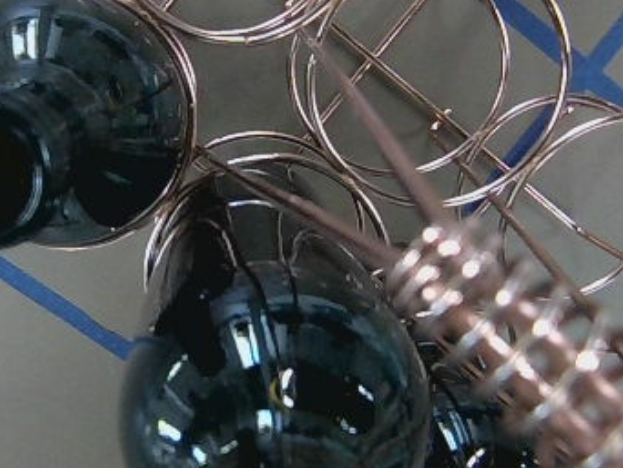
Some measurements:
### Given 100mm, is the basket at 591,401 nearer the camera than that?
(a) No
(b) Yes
(a) No

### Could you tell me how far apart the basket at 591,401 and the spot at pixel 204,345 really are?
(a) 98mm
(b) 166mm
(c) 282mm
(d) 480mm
(a) 98mm

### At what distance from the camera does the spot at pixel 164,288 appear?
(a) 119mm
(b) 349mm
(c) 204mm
(c) 204mm

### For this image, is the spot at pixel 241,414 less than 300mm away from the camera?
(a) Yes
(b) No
(a) Yes

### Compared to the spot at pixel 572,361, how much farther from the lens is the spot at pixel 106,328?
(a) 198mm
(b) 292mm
(a) 198mm

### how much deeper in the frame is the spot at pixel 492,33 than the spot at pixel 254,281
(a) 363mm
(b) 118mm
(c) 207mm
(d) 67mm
(c) 207mm

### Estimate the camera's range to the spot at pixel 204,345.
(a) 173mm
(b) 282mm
(a) 173mm

